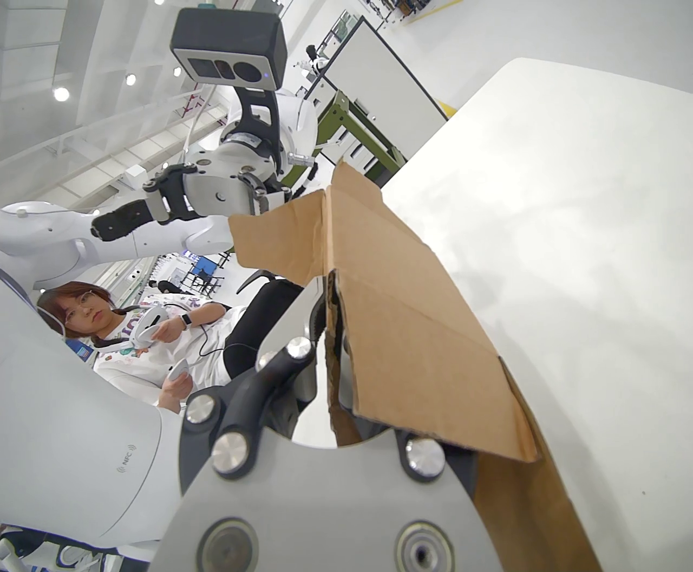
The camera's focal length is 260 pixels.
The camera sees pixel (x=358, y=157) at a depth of 149.9cm.
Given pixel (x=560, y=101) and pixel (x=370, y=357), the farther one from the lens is pixel (x=560, y=101).
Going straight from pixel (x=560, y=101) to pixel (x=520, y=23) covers 179.3cm.
